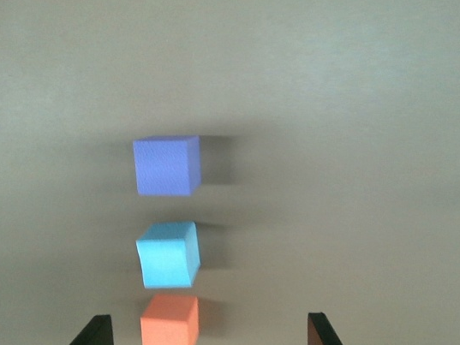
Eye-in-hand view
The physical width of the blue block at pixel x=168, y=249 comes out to 77 millimeters.
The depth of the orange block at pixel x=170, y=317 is 431 millimeters.
